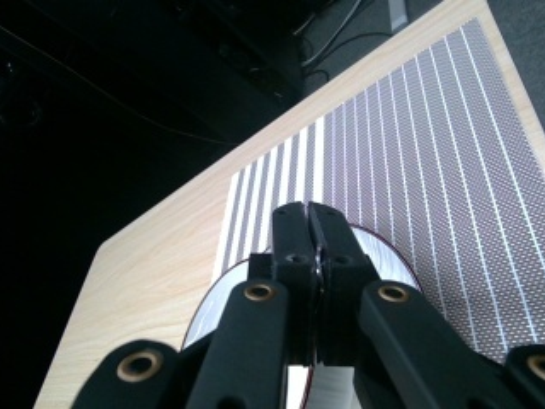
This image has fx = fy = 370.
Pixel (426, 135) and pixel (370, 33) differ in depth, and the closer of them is pixel (426, 135).
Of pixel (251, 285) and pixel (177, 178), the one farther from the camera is pixel (177, 178).
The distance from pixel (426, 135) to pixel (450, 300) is 12.4 centimeters.
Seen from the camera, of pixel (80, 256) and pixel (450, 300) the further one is pixel (80, 256).
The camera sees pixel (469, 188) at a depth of 22.8 centimeters.
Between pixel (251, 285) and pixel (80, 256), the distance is 150.0 centimeters.
